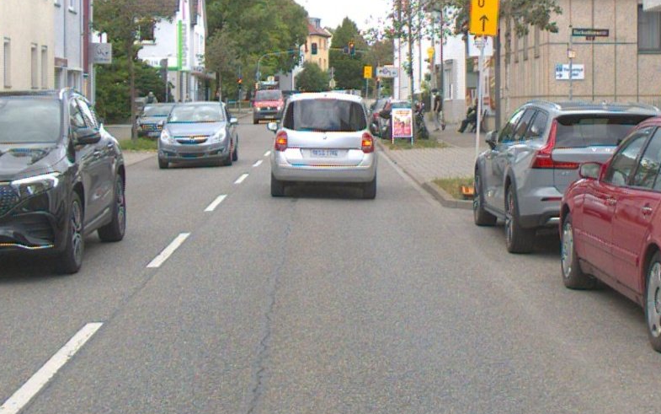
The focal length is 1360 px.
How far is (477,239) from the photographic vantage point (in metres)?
15.5

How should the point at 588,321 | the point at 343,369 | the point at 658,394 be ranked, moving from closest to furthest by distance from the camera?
the point at 658,394, the point at 343,369, the point at 588,321

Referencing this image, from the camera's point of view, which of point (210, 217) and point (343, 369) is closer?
point (343, 369)

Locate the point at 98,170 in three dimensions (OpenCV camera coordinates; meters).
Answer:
(-2.23, -0.33, 13.12)

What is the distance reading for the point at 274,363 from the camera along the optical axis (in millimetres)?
8091

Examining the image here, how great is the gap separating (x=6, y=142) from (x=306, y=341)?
21.8ft

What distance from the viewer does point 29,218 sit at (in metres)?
12.0

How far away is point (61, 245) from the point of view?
1212 centimetres

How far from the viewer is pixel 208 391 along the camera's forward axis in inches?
286

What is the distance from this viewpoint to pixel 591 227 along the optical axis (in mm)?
10584

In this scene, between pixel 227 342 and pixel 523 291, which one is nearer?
pixel 227 342

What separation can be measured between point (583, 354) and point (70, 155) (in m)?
5.79

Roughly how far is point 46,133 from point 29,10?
29.4 meters

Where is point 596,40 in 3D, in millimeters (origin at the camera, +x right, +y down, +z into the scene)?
(7191, -4297, 36427)

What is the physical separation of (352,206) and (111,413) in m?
13.6

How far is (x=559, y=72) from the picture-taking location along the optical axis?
126ft

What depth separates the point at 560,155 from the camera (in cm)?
1297

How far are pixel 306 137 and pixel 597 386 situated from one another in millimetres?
13028

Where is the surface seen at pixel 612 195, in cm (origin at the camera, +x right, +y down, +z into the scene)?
(207, -8, 999)

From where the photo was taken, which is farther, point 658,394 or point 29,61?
point 29,61

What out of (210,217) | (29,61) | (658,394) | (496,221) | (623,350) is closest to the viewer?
(658,394)

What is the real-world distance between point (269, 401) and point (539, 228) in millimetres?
6972

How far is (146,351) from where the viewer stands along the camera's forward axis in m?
8.43
